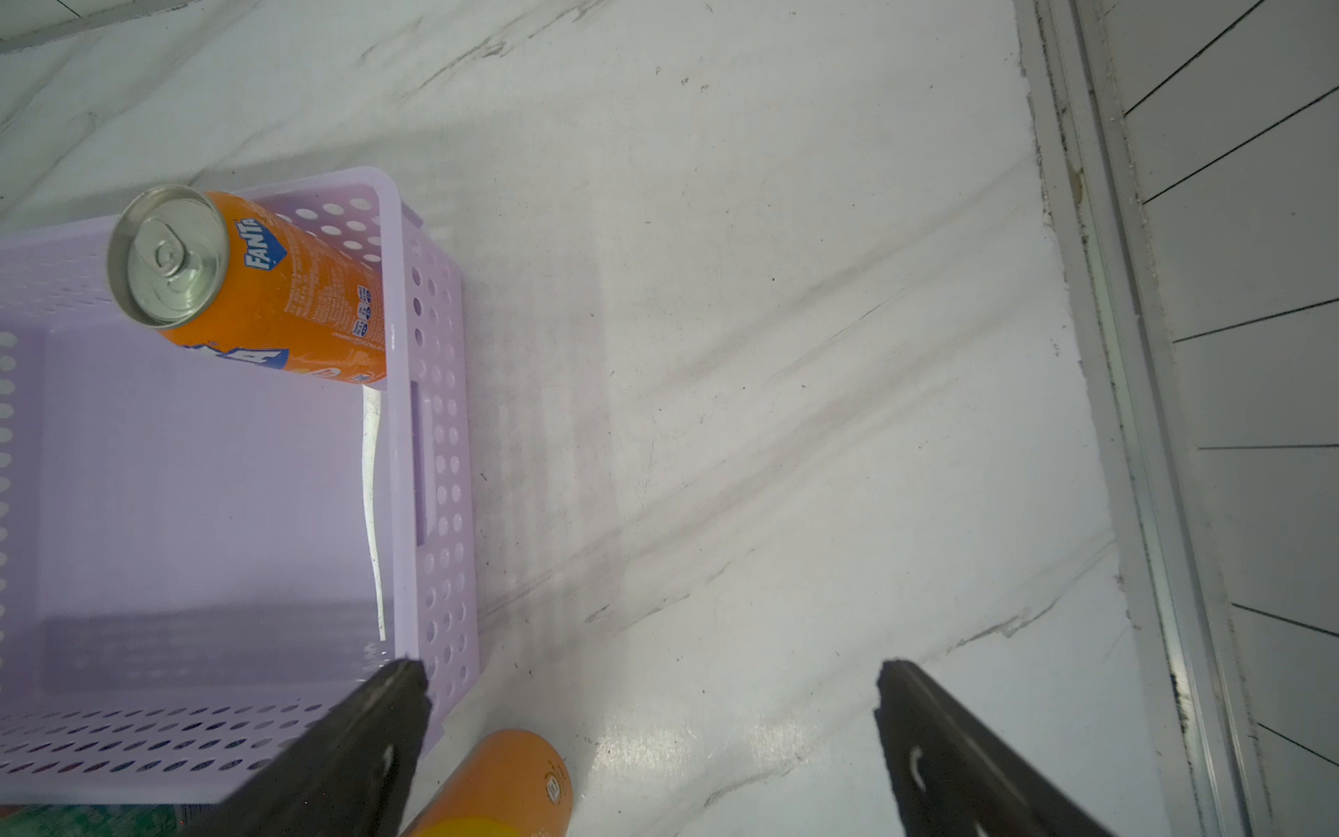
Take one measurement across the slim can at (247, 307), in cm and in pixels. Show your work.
Actual span ≈ 6.2 cm
Edges: (234, 360), (271, 213)
Span in pixels = sqrt((271 - 234)^2 + (360 - 213)^2) = 152 px
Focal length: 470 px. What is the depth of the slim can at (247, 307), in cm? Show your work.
Distance from the camera = focal length * actual span / span in pixels = 470 * 6.2 / 152 = 19.2 cm
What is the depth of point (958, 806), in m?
0.067
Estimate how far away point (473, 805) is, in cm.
19.9
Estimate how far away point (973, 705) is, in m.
0.238
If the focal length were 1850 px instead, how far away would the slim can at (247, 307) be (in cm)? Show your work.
Distance from the camera = focal length * actual span / span in pixels = 1850 * 6.2 / 152 = 75.5 cm
